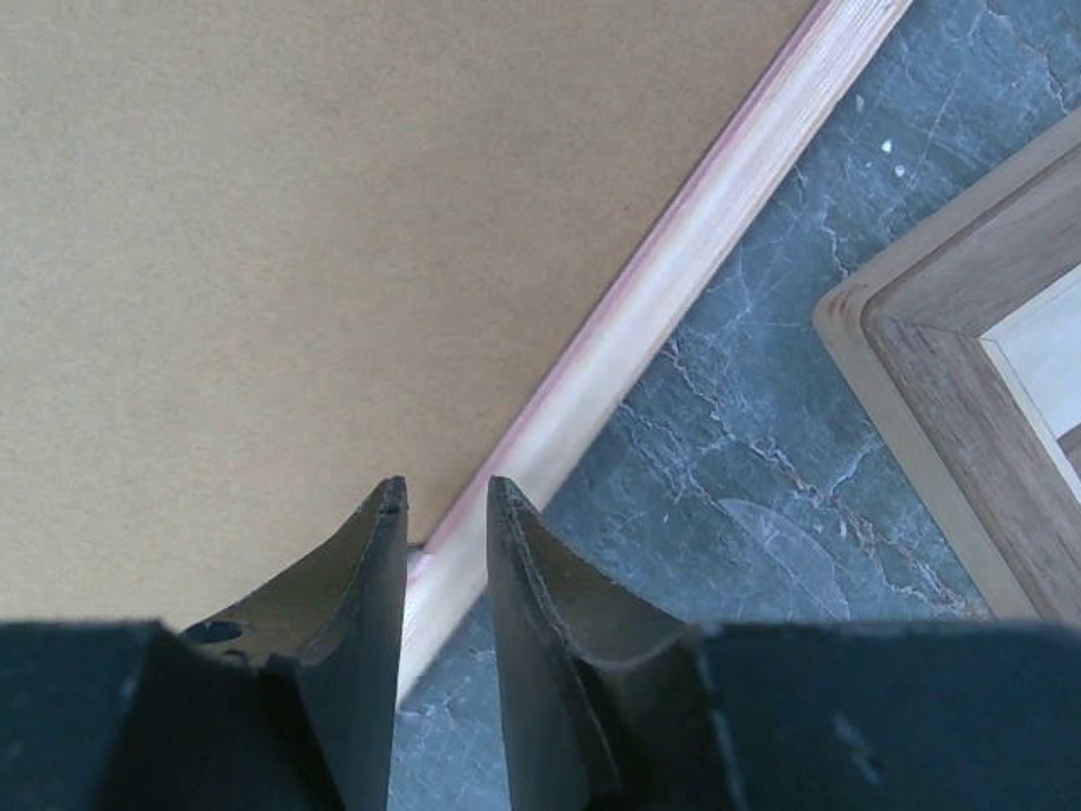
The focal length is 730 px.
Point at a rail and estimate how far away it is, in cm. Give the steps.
Position in the image: (686, 255)
Edges: (595, 309), (654, 352)
Apparent span = √((654 − 595)² + (352 − 309)²) = 73 px
Actual span ≈ 1.8 cm
Distance = focal length × actual span / apparent span = 730 × 1.8 / 73 = 18.0 cm
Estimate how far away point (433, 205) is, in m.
0.17
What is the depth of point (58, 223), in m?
0.17
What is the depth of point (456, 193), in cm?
17.4
